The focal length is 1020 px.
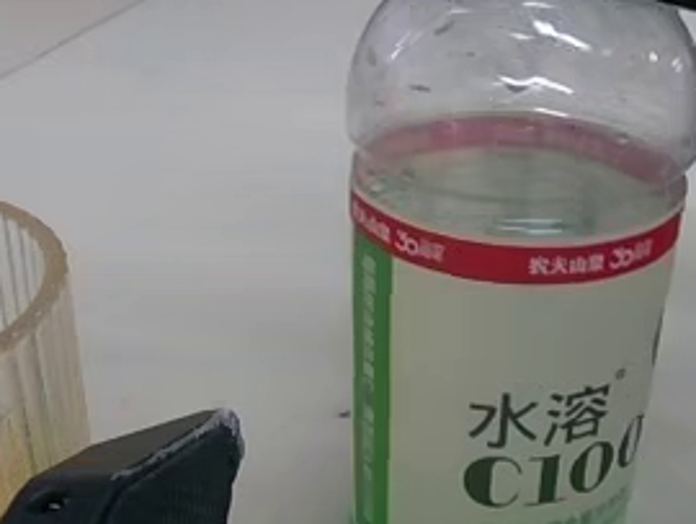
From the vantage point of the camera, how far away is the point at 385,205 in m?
0.172

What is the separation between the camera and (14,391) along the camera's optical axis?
0.530 ft

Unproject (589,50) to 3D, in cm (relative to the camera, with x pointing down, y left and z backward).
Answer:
(-3.4, -3.8, -16.0)

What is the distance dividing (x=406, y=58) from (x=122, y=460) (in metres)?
0.100

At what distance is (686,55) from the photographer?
16.9 centimetres

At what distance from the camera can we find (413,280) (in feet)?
0.565

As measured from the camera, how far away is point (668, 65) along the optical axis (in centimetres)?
16.4

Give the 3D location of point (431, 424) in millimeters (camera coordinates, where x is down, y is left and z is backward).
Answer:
(29, -15, -182)

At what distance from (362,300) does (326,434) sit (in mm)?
102

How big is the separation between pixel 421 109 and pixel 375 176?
0.015 metres

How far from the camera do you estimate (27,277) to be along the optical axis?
18.8 cm

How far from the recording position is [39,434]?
17.0 cm

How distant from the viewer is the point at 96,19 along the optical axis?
0.579m

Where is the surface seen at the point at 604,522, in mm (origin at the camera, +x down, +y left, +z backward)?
(52, -51, -197)

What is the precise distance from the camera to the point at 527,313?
0.551ft
